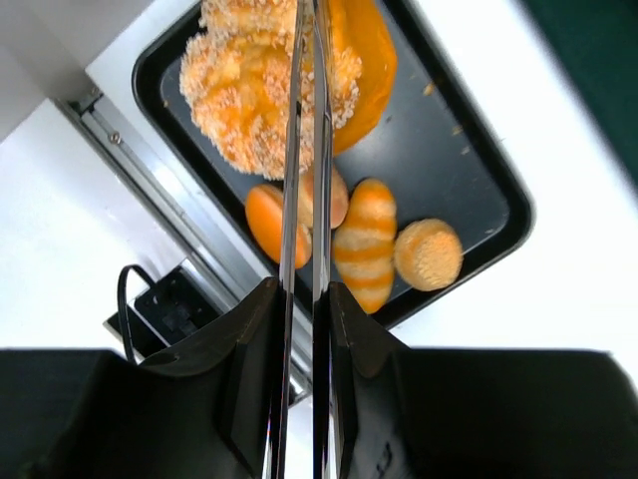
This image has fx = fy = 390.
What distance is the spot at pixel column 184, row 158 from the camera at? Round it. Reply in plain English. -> Seen from the camera, the spot at pixel column 184, row 158 lies at a depth of 0.36 meters.
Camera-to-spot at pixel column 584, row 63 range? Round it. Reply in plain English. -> The range from the camera to the spot at pixel column 584, row 63 is 0.34 meters.
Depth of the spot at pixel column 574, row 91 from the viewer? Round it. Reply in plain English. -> The picture puts the spot at pixel column 574, row 91 at a depth of 0.35 meters.
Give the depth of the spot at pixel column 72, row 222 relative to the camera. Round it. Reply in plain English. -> The distance from the camera to the spot at pixel column 72, row 222 comes out to 0.39 meters.
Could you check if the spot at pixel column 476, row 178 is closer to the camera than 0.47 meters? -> Yep.
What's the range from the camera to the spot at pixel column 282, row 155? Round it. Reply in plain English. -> In camera coordinates, the spot at pixel column 282, row 155 has a depth of 0.22 meters.
